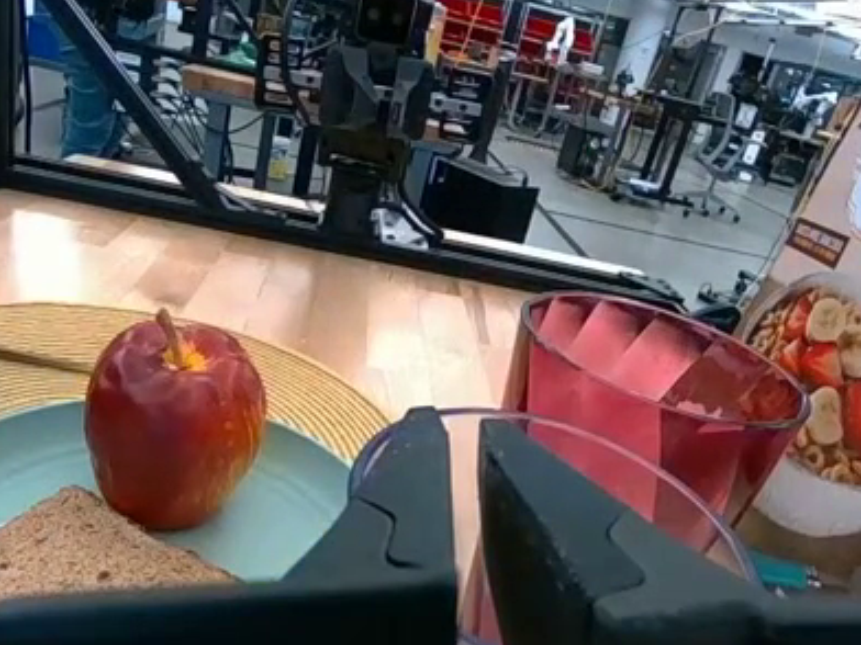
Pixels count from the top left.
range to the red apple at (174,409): 27 cm
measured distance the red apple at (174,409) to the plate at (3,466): 8 cm
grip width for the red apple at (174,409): 7 cm
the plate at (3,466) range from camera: 29 cm
